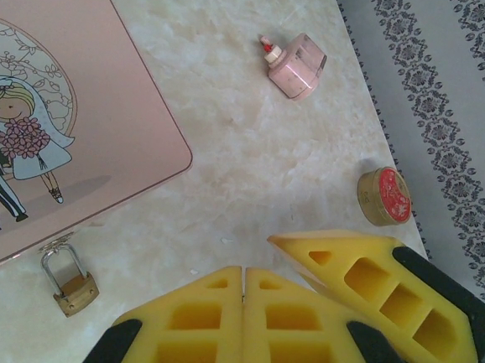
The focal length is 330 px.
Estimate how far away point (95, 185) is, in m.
0.230
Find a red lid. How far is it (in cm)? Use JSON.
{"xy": [385, 198], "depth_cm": 52.9}
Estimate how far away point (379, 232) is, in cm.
56.2
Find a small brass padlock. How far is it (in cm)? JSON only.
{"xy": [71, 286], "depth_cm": 25.8}
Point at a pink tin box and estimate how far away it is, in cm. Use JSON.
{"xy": [105, 103], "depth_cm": 25.1}
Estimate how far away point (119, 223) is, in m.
0.315
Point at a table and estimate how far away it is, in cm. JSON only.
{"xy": [255, 171], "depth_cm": 43.6}
